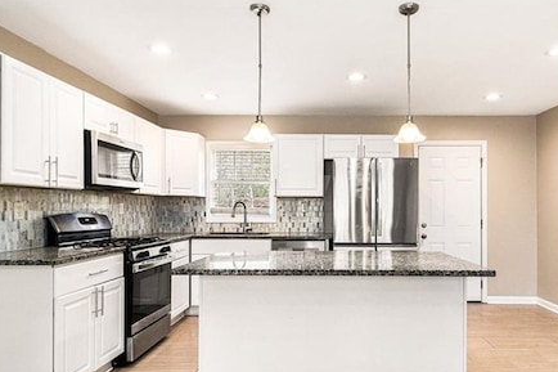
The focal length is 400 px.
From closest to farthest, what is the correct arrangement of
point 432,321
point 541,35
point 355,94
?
point 432,321 < point 541,35 < point 355,94

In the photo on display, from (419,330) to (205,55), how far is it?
264 centimetres

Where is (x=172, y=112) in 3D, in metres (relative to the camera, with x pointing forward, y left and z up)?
(5.38, 1.32, 0.92)

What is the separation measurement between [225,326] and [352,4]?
2.05 m

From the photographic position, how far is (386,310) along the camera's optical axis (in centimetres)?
215

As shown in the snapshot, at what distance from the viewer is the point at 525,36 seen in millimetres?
2775

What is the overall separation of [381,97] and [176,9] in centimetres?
243

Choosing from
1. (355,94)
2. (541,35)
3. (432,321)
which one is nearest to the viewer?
(432,321)

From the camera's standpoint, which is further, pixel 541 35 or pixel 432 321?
pixel 541 35

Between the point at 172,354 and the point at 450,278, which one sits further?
the point at 172,354

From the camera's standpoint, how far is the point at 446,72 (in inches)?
140

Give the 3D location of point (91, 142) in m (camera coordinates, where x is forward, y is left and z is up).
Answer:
(3.33, 1.43, 0.33)

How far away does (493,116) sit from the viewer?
196 inches

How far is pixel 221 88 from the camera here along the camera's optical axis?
4255 mm

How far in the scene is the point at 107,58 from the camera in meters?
3.56

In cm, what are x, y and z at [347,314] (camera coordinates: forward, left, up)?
(218, -39, -73)

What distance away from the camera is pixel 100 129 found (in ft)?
11.7

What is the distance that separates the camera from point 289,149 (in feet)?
16.3

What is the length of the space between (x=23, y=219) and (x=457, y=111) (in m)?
4.56

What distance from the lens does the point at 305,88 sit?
4145mm

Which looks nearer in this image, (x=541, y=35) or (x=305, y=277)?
(x=305, y=277)

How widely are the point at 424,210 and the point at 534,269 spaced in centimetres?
161

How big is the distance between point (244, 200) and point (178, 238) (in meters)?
1.19
